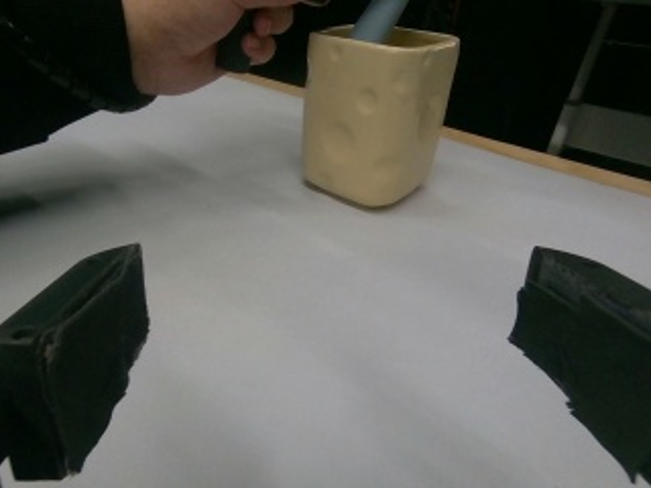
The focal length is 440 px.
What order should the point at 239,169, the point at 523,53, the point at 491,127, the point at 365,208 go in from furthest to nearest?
the point at 491,127
the point at 523,53
the point at 239,169
the point at 365,208

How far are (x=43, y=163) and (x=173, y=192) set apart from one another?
0.411ft

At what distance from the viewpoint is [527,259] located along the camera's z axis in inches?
11.41

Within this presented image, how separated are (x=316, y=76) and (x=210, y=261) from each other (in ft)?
0.463

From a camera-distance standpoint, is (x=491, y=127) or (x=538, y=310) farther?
(x=491, y=127)

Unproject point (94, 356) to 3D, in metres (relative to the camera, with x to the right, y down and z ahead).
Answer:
(-0.038, 0.019, 0.070)

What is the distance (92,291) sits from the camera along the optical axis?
7.1 centimetres

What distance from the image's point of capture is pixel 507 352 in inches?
8.63

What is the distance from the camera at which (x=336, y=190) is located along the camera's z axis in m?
0.328

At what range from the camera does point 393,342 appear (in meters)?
0.218

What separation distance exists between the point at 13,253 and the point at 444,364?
0.249 meters

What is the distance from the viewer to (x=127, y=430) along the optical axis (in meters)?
0.164

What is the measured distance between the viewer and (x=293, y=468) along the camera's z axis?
0.160m

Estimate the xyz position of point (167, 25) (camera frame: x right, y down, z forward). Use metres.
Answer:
(-0.088, -0.122, 0.238)

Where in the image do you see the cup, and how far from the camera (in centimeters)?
[377,112], 28.3 centimeters

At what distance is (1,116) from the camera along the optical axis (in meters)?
0.229

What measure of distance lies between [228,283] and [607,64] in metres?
1.712

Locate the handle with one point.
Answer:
(377, 19)

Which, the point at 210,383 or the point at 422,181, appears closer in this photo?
the point at 210,383
